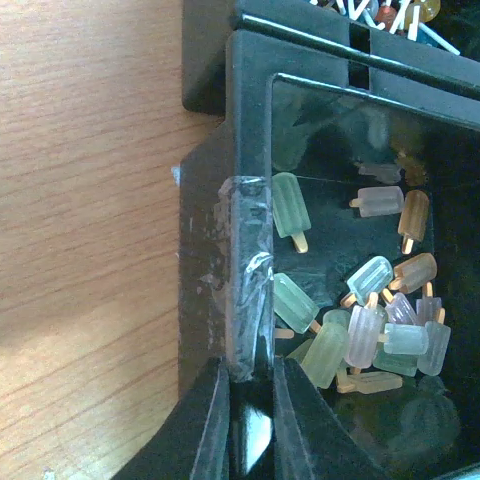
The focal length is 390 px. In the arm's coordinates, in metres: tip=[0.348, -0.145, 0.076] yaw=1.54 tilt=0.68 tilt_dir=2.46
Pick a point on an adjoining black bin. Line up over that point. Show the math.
Adjoining black bin: at (285, 87)
Spot straight below the gripper: (252, 382)
Error right in the picture ~ 0.006 m
Error up in the picture ~ 0.072 m
Picture right, in the arm's axes = (cos(yaw), sin(yaw)) = (cos(1.54), sin(1.54)) = (0.031, 1.000)
Picture up, in the arm's axes = (-sin(yaw), cos(yaw)) = (-1.000, 0.031)
Move = error right * picture right + error up * picture up = 0.006 * (0.031, 1.000) + 0.072 * (-1.000, 0.031) = (-0.072, 0.008) m
New position = tip + move = (0.348, -0.145) + (-0.072, 0.008) = (0.276, -0.137) m
Distance to move = sqrt((-0.072)**2 + 0.008**2) = 0.072 m
Lined up already (within 0.02 m)? 0.072 >= 0.02, so no
